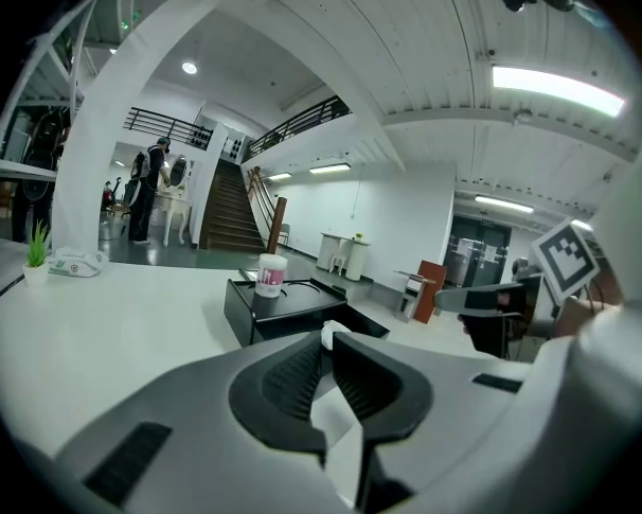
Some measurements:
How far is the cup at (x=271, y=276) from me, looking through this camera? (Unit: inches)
The cup at (x=271, y=276) sits about 11.9 in away.

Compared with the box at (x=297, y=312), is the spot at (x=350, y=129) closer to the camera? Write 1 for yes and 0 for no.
0

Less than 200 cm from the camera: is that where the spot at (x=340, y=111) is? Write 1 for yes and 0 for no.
0

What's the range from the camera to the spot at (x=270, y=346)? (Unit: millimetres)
Roughly 83 mm from the viewpoint.

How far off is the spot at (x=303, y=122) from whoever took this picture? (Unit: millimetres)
The spot at (x=303, y=122) sits about 3086 mm away.

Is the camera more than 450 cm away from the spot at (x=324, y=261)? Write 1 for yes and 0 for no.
0

